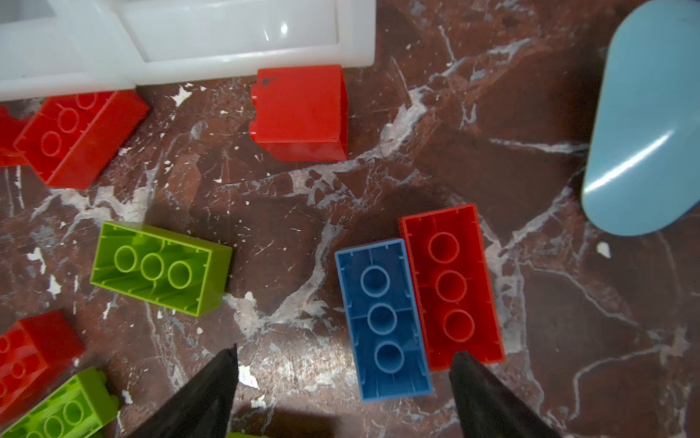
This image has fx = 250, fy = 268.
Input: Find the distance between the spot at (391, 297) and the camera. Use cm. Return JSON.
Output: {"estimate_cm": 11.2}
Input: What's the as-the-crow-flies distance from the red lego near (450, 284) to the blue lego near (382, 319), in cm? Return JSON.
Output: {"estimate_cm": 3.3}
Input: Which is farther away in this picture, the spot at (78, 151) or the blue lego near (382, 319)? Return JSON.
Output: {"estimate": "spot at (78, 151)"}
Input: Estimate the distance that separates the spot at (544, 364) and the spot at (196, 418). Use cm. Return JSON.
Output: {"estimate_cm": 15.2}
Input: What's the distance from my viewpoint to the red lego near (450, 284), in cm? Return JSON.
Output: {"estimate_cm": 10.8}
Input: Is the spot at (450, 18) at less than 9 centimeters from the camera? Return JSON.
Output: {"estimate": false}
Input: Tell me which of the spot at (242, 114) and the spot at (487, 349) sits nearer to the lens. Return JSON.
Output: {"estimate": "spot at (487, 349)"}
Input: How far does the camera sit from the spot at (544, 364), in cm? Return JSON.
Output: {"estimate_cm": 12.2}
